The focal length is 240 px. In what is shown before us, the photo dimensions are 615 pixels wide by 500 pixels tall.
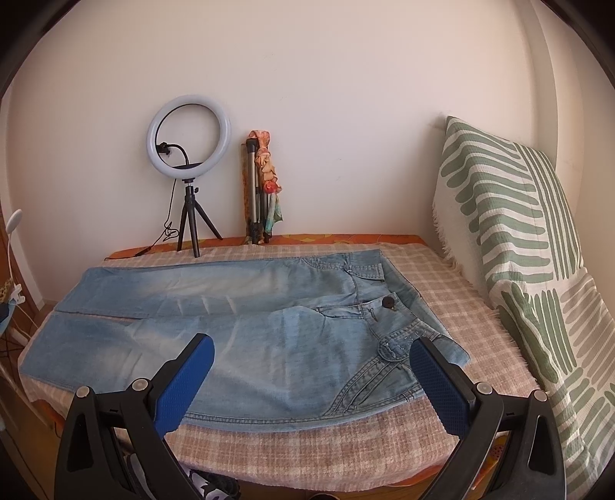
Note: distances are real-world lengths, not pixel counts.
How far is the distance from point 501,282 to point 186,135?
0.92 m

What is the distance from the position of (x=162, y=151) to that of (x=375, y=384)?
76.4cm

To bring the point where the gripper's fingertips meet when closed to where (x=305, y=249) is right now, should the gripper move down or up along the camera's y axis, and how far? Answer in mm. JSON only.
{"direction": "up", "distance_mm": 80}

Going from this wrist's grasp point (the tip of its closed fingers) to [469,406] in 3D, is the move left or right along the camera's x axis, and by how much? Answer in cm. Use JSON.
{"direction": "right", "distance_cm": 5.0}

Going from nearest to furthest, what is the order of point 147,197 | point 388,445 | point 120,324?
point 388,445
point 120,324
point 147,197

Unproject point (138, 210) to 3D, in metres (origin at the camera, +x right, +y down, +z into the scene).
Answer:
(-0.604, -0.196, 0.676)

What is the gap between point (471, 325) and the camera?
1.321 ft

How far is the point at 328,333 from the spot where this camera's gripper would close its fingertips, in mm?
260

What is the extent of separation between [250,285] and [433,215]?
0.57 metres

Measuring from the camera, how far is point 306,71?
49.7 centimetres

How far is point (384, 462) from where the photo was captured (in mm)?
199

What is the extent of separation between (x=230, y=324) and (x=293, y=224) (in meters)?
0.44

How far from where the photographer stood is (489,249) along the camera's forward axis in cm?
46.9

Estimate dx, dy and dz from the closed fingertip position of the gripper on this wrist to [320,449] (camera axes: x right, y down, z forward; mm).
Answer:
(12, 180, 91)

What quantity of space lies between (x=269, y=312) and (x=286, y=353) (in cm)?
7.9

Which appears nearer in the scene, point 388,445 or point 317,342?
point 388,445

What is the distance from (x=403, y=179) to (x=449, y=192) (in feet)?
0.52

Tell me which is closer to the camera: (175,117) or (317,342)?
(317,342)

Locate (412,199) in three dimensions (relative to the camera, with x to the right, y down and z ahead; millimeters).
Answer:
(341, -218, 716)

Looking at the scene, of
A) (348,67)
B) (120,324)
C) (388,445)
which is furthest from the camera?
(348,67)

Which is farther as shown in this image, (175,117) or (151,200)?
(151,200)

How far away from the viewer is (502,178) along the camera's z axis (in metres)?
0.47

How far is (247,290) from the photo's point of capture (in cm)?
49.2

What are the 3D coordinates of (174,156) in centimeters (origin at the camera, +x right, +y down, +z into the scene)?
(-40.2, -32.7, 58.0)

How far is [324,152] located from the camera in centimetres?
63.2

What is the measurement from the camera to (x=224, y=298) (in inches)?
18.39

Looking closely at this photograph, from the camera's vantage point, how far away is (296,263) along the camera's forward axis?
22.94 inches
